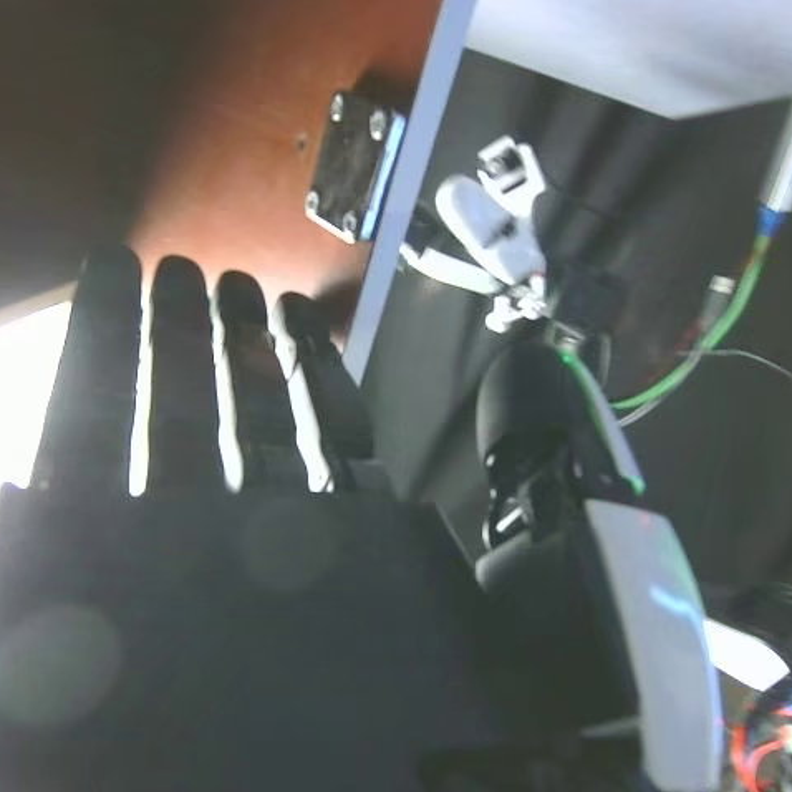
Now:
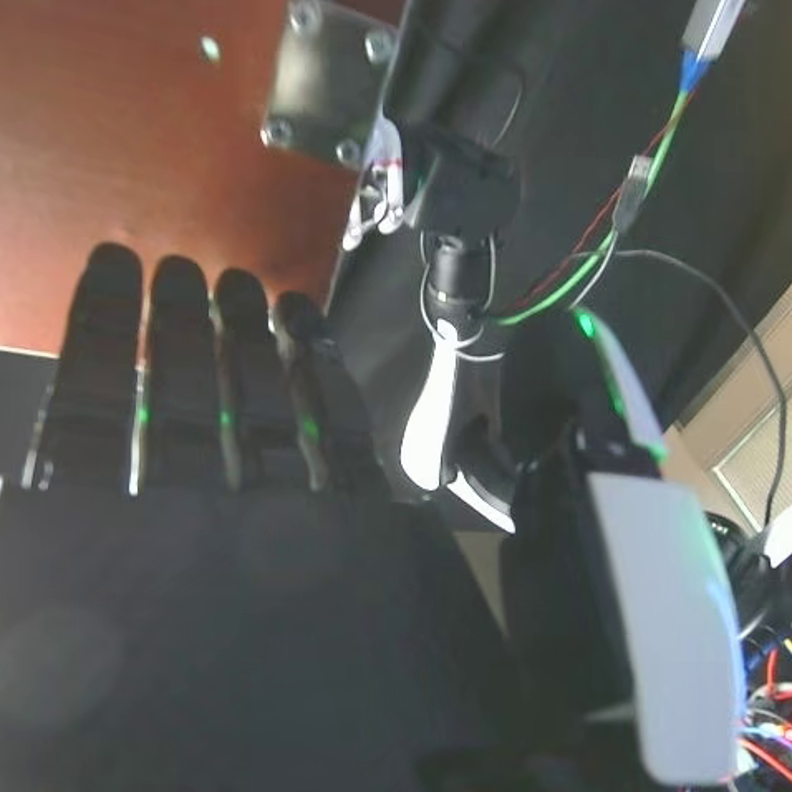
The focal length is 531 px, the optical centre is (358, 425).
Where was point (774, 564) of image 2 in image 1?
out of view
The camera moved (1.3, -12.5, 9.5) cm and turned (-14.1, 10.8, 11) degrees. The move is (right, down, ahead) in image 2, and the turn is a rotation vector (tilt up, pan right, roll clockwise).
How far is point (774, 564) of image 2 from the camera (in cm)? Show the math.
Match in image 1: out of view, so can't triangulate
Depth by eye: about 41.1 cm
